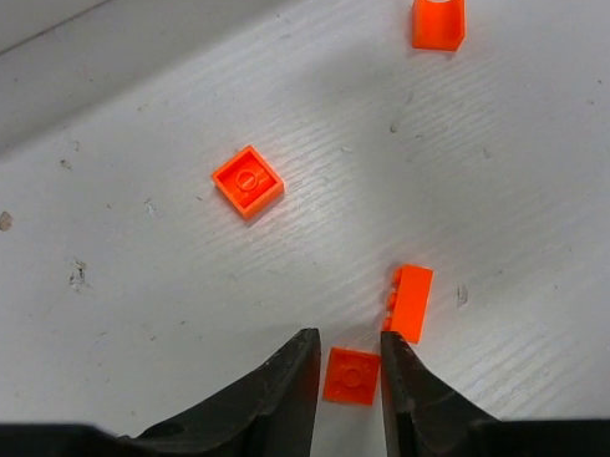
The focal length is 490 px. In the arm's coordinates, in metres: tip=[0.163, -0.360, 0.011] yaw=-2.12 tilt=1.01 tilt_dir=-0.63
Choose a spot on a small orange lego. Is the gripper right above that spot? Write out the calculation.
Small orange lego: pixel (351, 377)
Where the gripper would land: (354, 341)
Gap right in the image ≈ -0.001 m
Gap up in the image ≈ -0.011 m
Image right, in the arm's axes = (cos(yaw), sin(yaw)) = (cos(-2.12), sin(-2.12)) = (-0.522, -0.853)
Image up, in the arm's axes = (-sin(yaw), cos(yaw)) = (0.853, -0.522)
Move = gap right × image right + gap up × image up = -0.001 × (-0.522, -0.853) + (-0.011) × (0.853, -0.522) = (-0.009, 0.007) m
New position = tip + move = (0.163, -0.360) + (-0.009, 0.007) = (0.154, -0.353) m
Distance to move = √((-0.009)² + 0.007²) = 0.011 m
Lined up (within 0.02 m)? 0.011 < 0.02, so yes
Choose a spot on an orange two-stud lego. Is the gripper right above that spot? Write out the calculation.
Orange two-stud lego: pixel (249, 182)
Where the gripper would land: (354, 341)
Gap right in the image ≈ -0.032 m
Gap up in the image ≈ 0.048 m
Image right, in the arm's axes = (cos(yaw), sin(yaw)) = (cos(-2.12), sin(-2.12)) = (-0.522, -0.853)
Image up, in the arm's axes = (-sin(yaw), cos(yaw)) = (0.853, -0.522)
Move = gap right × image right + gap up × image up = -0.032 × (-0.522, -0.853) + 0.048 × (0.853, -0.522) = (0.058, 0.002) m
New position = tip + move = (0.163, -0.360) + (0.058, 0.002) = (0.221, -0.358) m
Distance to move = √(0.058² + 0.002²) = 0.058 m
Lined up (within 0.02 m)? 0.058 ≥ 0.02, so no
